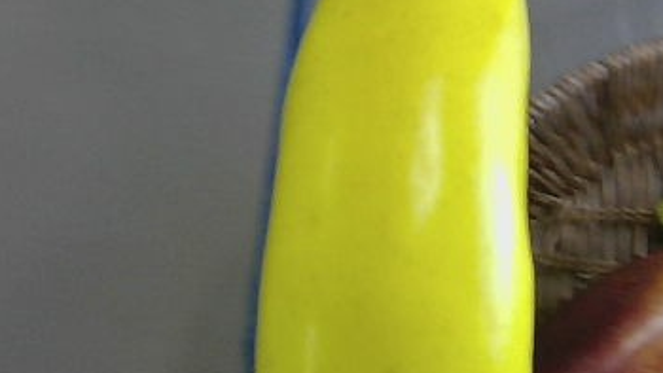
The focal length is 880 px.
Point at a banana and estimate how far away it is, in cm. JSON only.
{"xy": [398, 279], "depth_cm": 12.5}
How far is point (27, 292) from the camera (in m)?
0.35
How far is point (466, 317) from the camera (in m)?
0.12
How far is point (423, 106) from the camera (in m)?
0.14
